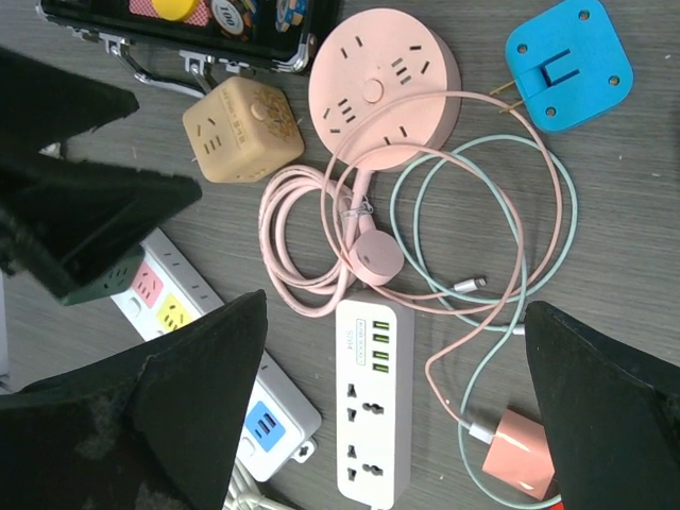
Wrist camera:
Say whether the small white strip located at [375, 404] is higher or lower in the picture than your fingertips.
In the picture, the small white strip located at [375, 404] appears lower than the fingertips.

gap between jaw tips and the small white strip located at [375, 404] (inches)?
The fingertips are 8.0 inches from the small white strip located at [375, 404].

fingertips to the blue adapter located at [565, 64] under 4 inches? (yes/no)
no

